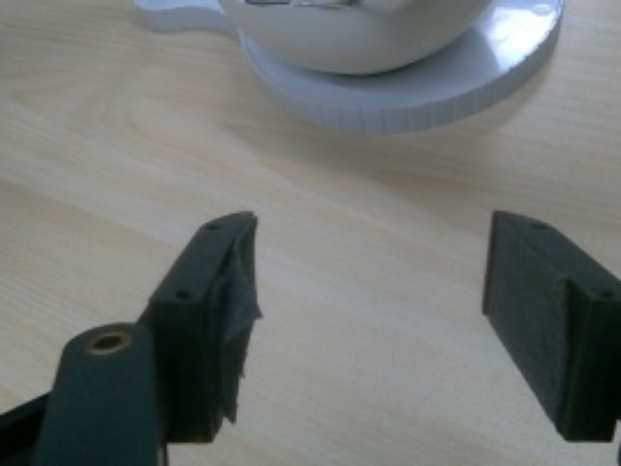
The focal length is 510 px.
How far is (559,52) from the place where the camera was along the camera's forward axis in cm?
23.4

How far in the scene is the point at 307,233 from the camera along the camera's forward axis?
0.212 m

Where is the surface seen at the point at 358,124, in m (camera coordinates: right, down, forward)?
(0.022, -0.050, 0.231)

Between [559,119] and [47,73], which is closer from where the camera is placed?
[559,119]

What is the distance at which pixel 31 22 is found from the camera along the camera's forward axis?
356 millimetres

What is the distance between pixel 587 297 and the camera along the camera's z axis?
0.071 m

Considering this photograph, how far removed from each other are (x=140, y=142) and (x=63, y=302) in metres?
0.090

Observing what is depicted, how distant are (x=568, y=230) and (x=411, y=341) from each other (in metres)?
0.074

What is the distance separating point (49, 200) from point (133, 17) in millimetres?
146

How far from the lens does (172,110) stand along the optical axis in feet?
0.893

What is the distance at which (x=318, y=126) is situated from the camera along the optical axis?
0.242 m

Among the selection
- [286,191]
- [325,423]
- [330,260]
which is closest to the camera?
[325,423]

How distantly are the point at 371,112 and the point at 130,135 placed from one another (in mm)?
131

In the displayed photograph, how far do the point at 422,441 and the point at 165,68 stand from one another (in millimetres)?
242

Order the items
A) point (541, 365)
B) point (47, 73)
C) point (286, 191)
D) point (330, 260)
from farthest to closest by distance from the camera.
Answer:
point (47, 73) → point (286, 191) → point (330, 260) → point (541, 365)

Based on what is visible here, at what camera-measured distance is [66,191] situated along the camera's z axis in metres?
0.257

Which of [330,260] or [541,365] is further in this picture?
[330,260]

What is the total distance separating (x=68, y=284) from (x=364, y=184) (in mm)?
138

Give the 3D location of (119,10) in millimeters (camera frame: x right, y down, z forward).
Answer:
(-129, -151, 338)

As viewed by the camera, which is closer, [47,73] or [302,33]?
[302,33]

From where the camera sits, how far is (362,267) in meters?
0.198

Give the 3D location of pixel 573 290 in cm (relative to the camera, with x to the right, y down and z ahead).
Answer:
(3.9, 0.9, 7.4)

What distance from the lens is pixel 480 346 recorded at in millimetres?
172
